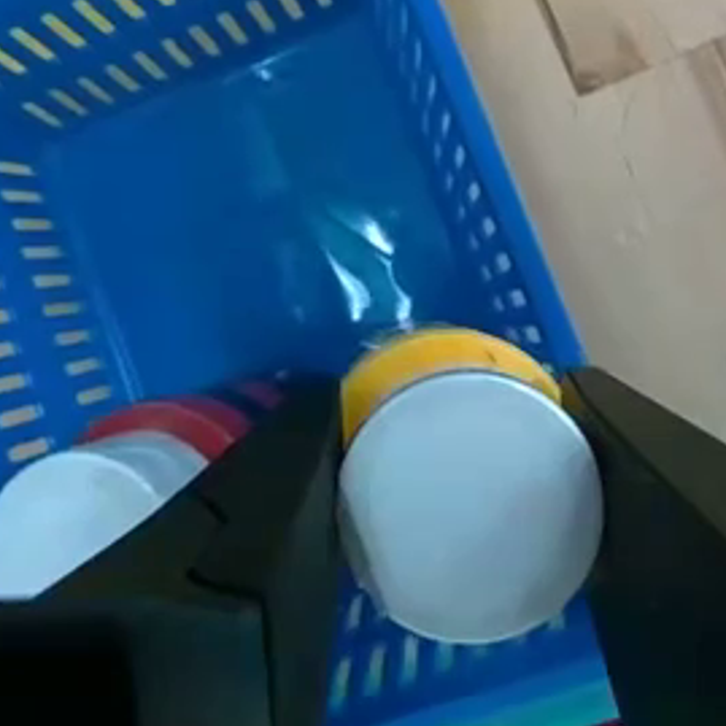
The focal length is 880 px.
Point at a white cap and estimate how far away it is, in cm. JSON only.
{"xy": [457, 497], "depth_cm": 8.8}
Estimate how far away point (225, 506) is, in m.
0.071
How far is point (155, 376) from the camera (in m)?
0.212
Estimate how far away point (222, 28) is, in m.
0.197
